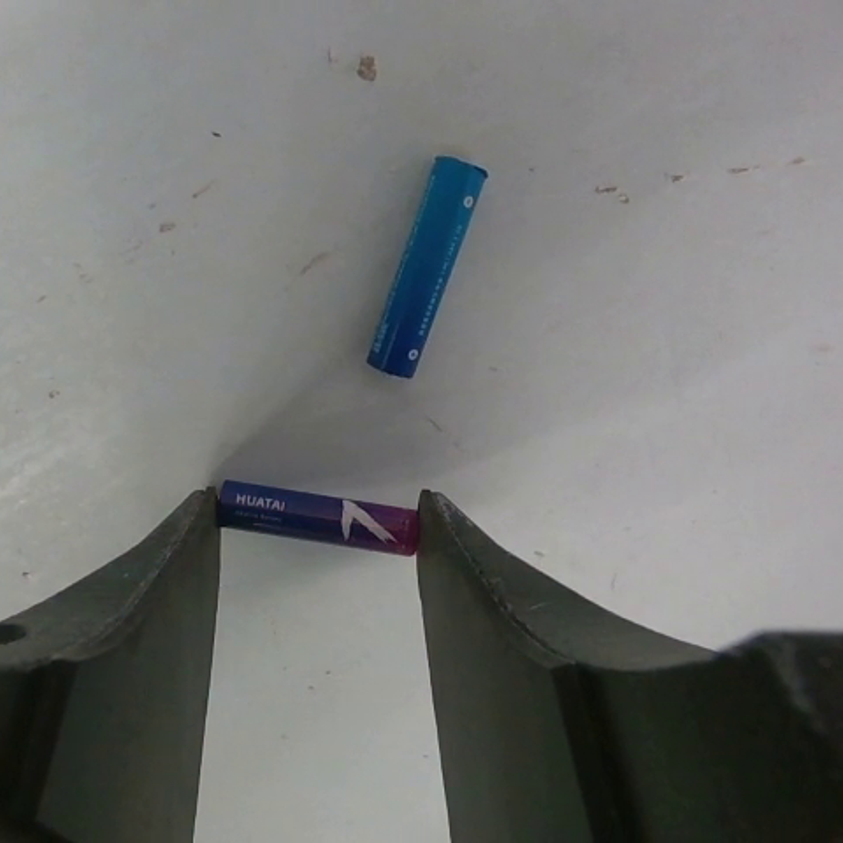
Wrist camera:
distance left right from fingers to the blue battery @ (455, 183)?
1.0 inches to the right
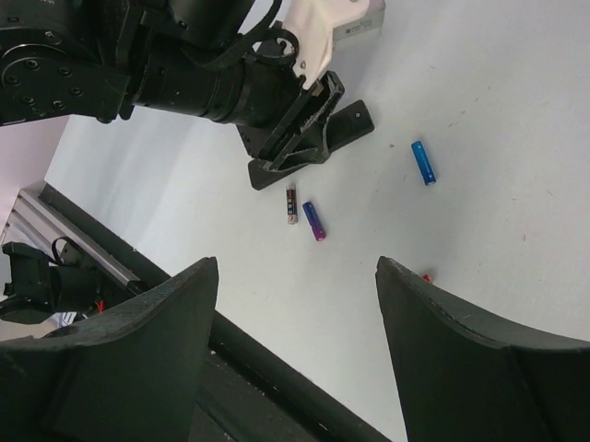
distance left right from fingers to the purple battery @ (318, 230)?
0.8 inches to the right
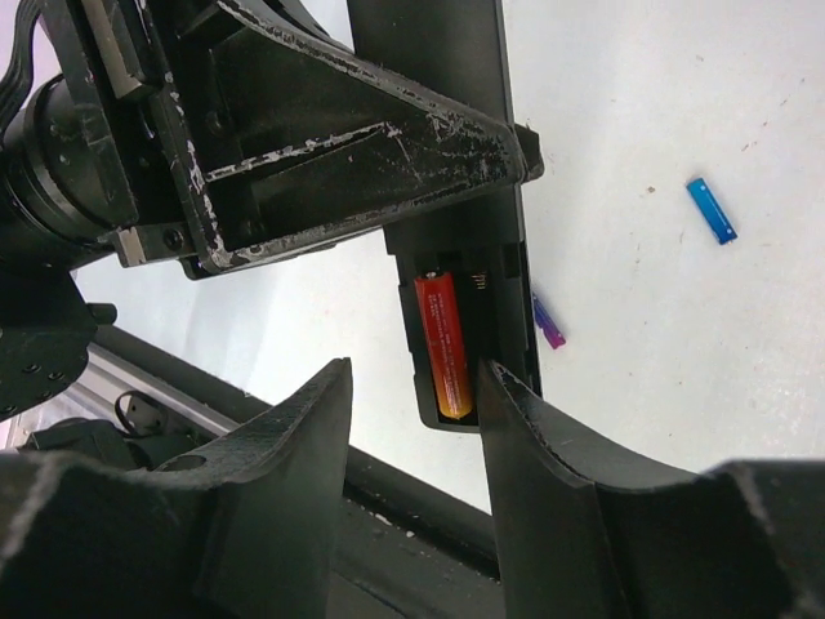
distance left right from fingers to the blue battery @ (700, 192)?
6.9 inches to the right
